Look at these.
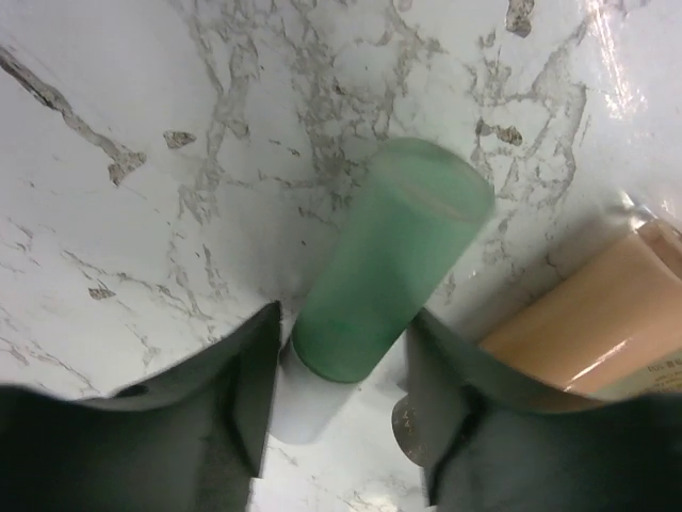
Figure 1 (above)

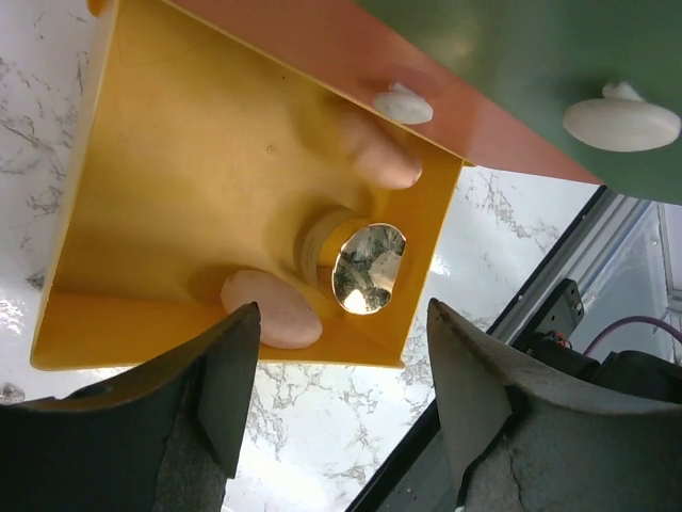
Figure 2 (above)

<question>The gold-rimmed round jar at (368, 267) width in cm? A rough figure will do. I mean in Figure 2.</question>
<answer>6 cm.</answer>
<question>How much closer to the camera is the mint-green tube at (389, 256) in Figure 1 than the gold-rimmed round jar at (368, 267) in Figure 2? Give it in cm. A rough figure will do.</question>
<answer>13 cm.</answer>
